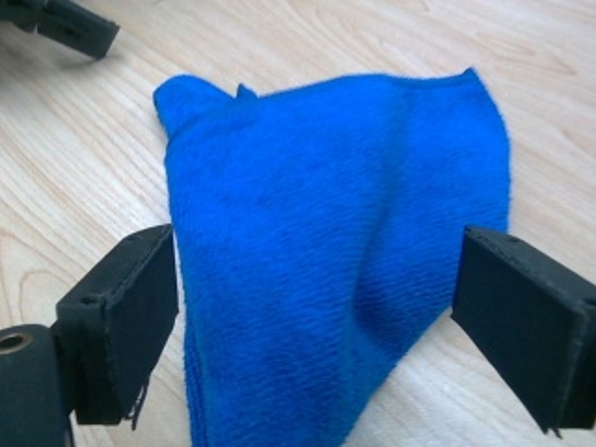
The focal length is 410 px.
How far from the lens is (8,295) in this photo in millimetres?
161

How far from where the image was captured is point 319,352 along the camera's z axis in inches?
5.20

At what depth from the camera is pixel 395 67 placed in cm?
24.2

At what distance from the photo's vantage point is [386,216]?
0.168 metres

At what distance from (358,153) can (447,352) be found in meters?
0.088

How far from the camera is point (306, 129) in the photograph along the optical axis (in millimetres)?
188

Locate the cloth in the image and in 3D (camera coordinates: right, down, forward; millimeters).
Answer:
(325,259), at (10, 13, 150)

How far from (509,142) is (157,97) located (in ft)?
0.597

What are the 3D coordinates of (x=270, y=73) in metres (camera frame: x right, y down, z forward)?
(-0.016, -0.089, 0.240)

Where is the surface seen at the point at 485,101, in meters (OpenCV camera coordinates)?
(0.098, -0.064, 0.216)

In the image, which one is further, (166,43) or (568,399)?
(166,43)

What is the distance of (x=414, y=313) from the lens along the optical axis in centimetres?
14.9

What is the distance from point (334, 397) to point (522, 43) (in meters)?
0.244

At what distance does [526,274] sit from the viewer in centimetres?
7.7

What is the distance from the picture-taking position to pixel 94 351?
0.063 metres

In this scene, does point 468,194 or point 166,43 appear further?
point 166,43

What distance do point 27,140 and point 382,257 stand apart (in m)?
0.195

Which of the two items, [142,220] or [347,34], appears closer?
[142,220]
